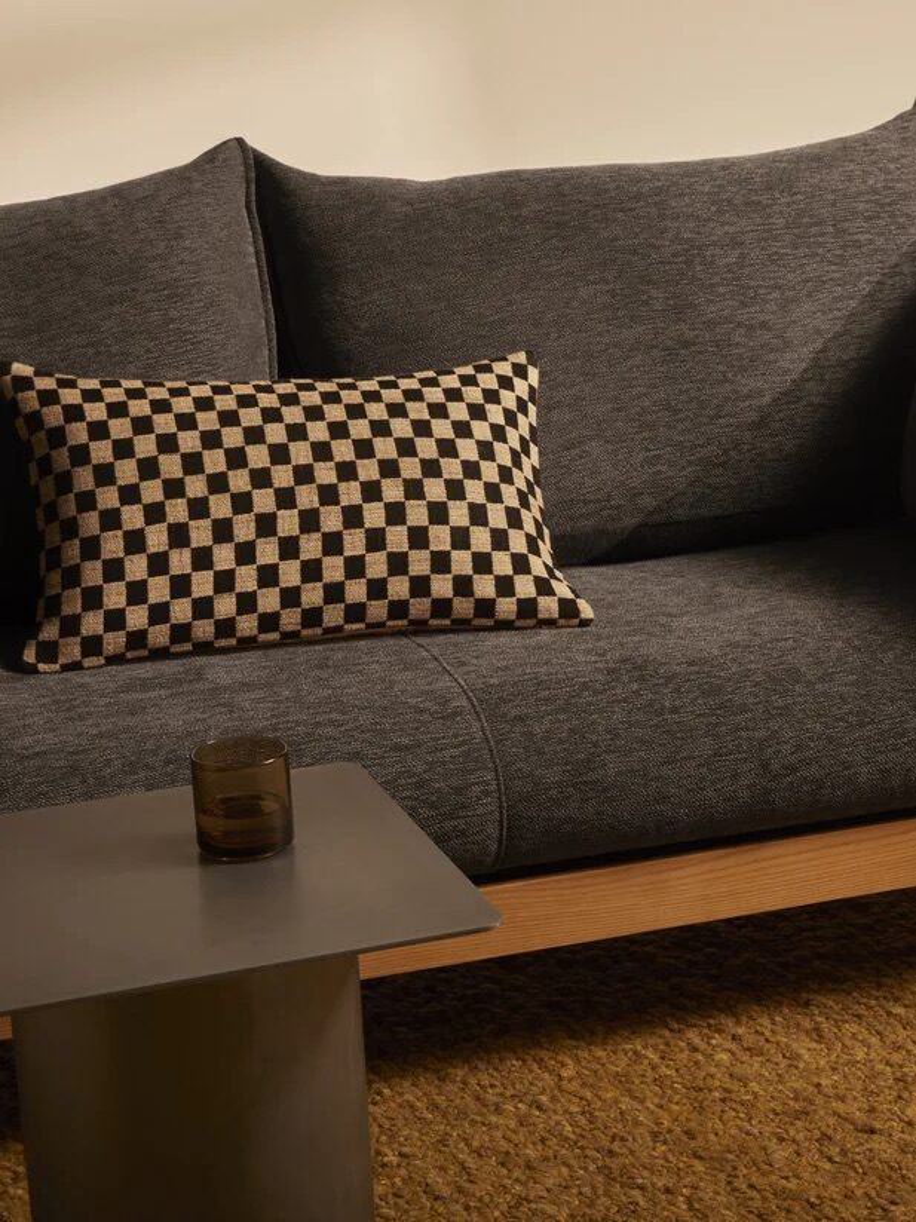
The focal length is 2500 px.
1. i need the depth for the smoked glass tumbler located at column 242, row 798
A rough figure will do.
188 cm
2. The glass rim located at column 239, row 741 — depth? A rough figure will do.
192 cm
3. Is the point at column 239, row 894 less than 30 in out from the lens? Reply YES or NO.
NO
